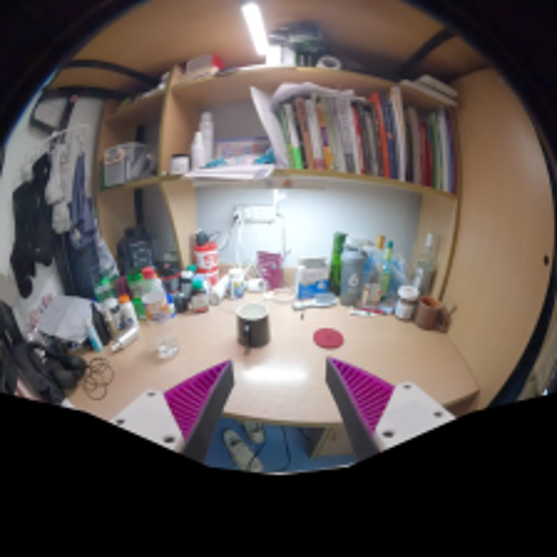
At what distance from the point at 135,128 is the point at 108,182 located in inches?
15.55

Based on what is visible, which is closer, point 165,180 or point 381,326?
point 165,180

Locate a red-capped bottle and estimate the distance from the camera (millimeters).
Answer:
(205, 257), 865 millimeters

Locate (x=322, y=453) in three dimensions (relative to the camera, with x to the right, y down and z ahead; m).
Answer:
(0.228, 0.954, 0.857)

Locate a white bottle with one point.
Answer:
(202,138)

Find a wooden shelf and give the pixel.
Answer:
[299, 180]

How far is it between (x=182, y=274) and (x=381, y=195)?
37.27 inches

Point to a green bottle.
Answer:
(339, 259)

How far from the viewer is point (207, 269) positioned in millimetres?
884

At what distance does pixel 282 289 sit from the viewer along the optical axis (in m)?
0.921

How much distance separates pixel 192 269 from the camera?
2.865ft

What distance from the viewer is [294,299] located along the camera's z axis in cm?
85.2

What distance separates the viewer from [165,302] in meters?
0.479

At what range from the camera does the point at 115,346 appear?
1.577 feet

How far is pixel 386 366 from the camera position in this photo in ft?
1.674

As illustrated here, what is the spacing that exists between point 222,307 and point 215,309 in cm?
3.1

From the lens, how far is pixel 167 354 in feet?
1.670

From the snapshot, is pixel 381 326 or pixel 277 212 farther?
pixel 277 212

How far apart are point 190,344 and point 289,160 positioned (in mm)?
622

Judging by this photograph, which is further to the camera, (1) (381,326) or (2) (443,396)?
(1) (381,326)

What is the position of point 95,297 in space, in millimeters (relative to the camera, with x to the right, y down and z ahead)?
(-710, 77, 601)
